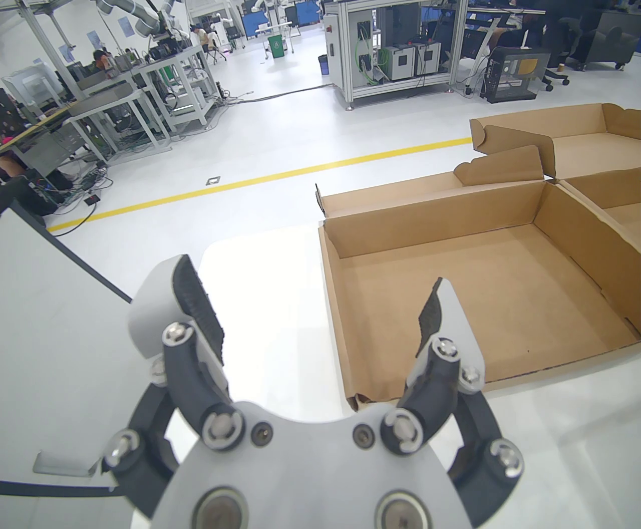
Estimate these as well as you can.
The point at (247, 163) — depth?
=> 2.15 m.
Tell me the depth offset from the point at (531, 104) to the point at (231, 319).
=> -1.73 m.
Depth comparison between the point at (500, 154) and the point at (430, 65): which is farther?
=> The point at (430, 65).
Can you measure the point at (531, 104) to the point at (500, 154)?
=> 2.76 m.
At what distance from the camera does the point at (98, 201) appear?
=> 2.21 m.
